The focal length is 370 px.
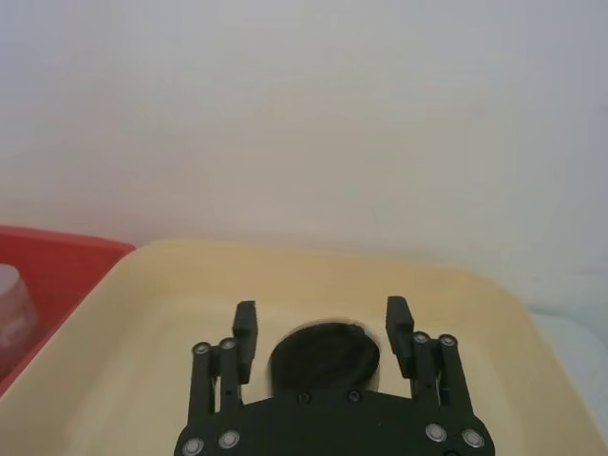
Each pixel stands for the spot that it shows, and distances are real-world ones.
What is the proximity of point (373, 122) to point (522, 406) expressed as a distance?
0.258 metres

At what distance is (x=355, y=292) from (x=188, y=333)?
170 mm

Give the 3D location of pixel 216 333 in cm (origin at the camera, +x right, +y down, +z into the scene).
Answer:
(-8.8, 10.4, 36.6)

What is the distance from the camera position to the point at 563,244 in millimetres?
368

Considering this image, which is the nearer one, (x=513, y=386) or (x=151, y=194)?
(x=513, y=386)

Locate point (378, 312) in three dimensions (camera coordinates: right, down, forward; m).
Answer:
(0.074, 0.085, 0.379)

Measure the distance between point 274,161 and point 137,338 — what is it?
211 mm

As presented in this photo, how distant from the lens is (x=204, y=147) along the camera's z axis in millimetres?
366

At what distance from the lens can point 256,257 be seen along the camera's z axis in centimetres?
36.7

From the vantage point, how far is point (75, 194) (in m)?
0.413

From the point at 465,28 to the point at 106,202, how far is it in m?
0.388

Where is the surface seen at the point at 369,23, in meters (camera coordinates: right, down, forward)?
(0.049, -0.157, 0.285)

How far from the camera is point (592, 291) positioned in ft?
1.300

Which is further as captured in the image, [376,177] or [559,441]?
[376,177]

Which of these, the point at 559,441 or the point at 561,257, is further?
the point at 561,257

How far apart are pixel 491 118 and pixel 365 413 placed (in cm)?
28.7

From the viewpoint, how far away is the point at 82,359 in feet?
0.900

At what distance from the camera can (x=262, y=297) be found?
38.3 cm

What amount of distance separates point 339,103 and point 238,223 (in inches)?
6.60

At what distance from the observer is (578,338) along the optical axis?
399 millimetres

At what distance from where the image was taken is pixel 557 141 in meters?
0.312
